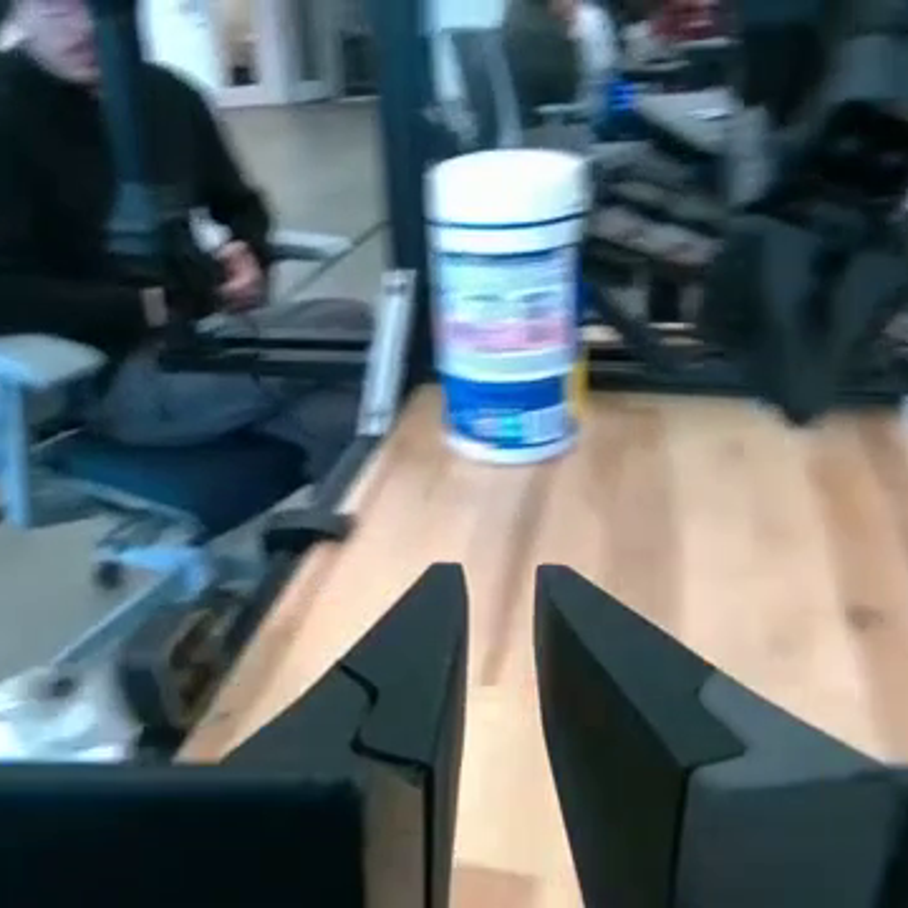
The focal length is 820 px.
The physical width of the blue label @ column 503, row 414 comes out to 4.8 cm.
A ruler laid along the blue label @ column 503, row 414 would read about 8.9 cm.
